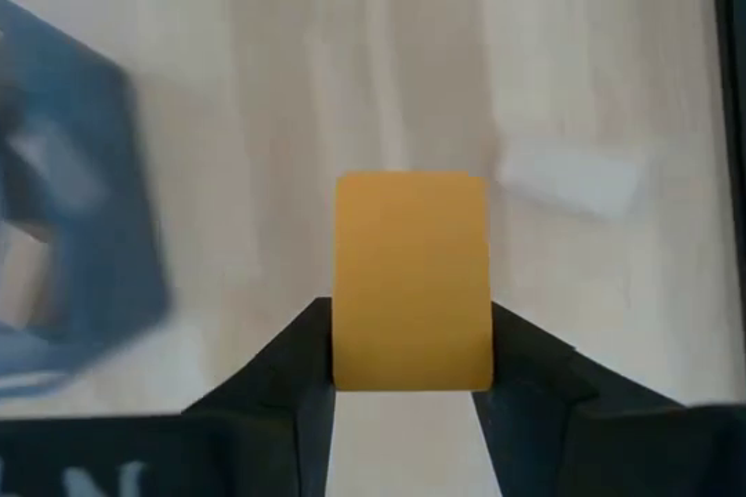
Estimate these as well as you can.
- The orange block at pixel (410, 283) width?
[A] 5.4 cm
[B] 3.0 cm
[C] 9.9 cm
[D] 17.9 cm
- [B] 3.0 cm
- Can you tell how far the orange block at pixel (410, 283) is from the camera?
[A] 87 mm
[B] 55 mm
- [A] 87 mm
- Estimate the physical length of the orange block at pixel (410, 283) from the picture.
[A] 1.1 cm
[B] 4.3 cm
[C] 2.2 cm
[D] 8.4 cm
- [B] 4.3 cm
